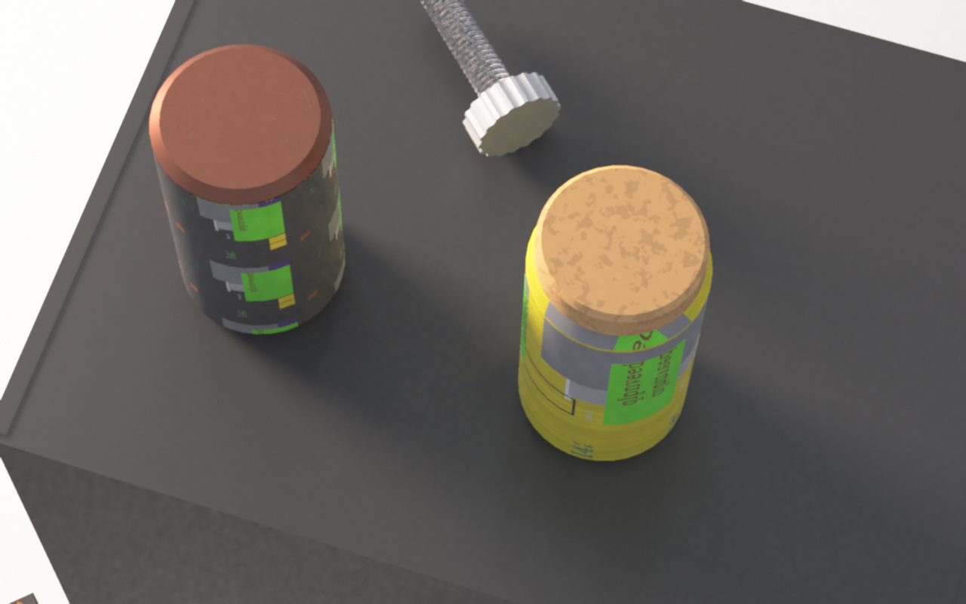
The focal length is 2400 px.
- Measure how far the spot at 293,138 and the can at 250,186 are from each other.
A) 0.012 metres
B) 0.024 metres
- B) 0.024 metres
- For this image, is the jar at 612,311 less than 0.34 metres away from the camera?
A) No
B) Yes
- A) No
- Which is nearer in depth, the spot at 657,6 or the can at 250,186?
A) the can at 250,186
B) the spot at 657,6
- A) the can at 250,186
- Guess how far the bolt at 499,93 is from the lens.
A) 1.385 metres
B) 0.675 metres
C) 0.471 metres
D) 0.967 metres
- D) 0.967 metres
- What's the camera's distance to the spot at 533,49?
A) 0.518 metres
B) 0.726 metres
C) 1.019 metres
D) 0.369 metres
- C) 1.019 metres
